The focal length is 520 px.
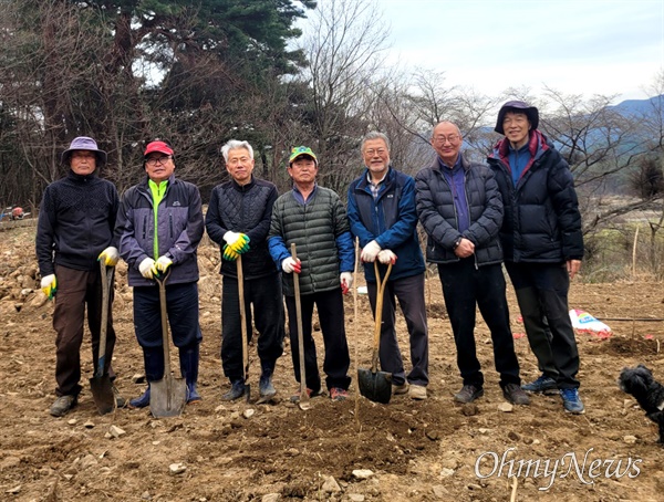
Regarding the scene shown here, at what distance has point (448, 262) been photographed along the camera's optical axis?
385 centimetres

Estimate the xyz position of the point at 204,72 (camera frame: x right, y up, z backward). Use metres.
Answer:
(-3.78, 5.29, -15.43)

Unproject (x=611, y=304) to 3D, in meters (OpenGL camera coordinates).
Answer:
(4.34, -0.83, -8.10)

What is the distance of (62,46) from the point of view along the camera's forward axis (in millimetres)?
12336

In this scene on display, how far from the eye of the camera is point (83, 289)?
4191 mm

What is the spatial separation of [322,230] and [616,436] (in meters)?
2.41

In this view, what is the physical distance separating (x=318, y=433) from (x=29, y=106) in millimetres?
12358

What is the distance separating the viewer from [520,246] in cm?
383

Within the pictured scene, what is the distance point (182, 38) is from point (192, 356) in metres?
13.7

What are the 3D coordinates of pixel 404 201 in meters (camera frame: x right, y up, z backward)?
(0.56, 0.38, -4.01)

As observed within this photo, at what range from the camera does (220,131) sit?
15.6 m

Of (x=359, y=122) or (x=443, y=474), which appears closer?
(x=443, y=474)

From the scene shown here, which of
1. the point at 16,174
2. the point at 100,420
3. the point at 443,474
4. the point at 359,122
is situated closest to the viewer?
the point at 443,474

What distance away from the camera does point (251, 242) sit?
4.10m

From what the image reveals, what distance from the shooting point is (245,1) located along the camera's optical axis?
1675cm

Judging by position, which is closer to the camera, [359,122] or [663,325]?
[663,325]

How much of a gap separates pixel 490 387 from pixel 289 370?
6.15 ft

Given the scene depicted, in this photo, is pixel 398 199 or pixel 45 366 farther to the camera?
pixel 45 366

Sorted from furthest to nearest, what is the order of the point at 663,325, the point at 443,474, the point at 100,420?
the point at 663,325 > the point at 100,420 > the point at 443,474

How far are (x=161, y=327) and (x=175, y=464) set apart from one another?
4.23 ft

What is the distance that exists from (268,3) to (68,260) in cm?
1498

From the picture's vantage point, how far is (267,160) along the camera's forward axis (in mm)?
16750

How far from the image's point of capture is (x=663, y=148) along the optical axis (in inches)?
738
